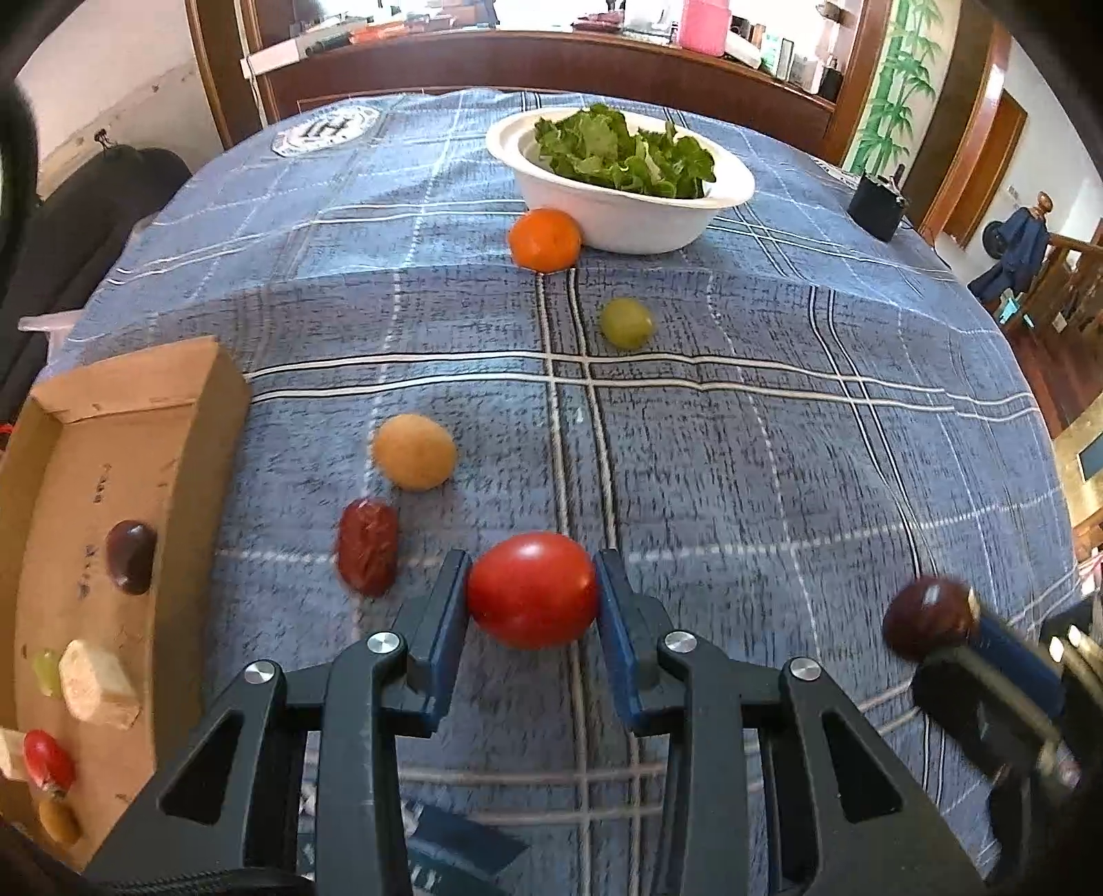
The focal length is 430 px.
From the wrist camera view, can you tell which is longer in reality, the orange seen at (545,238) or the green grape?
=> orange
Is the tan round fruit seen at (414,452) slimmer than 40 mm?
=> yes
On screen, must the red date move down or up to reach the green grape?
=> up
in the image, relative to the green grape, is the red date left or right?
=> left
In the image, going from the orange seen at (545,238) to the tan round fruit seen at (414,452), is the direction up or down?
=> down
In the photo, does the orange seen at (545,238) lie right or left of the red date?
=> right
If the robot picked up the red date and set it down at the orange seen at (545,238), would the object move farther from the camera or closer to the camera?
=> farther
